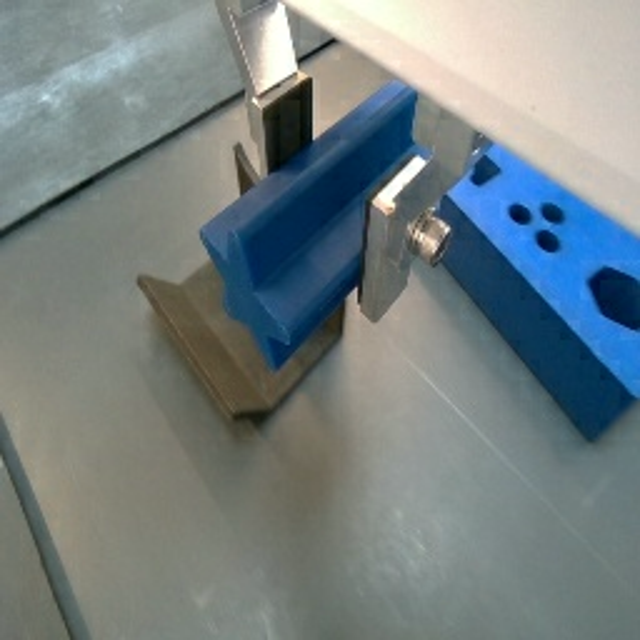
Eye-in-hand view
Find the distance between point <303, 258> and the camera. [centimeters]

Roughly 13.0 cm from the viewpoint.

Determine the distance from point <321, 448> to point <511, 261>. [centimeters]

I'd say 17.1 cm.

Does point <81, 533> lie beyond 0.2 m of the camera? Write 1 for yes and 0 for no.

1

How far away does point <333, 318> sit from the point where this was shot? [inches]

Close to 11.9 in.

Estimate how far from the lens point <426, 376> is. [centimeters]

About 29.7 cm.

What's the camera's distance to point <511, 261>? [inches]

It's roughly 11.1 in from the lens.

